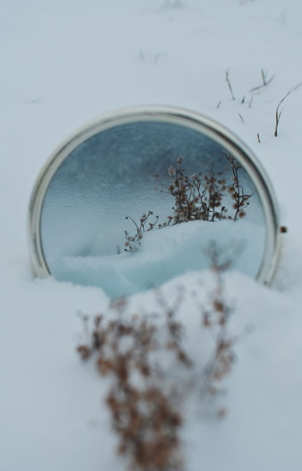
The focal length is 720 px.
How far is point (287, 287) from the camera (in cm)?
49.5
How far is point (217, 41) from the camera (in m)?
0.687
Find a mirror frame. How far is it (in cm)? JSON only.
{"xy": [174, 119], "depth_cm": 46.8}
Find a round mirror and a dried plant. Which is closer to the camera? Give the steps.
Round mirror: pixel (150, 203), depth ≈ 57.9 cm
Dried plant: pixel (153, 375), depth ≈ 41.9 cm
Depths: 41.9 < 57.9
Closer to the camera: dried plant
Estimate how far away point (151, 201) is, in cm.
57.8
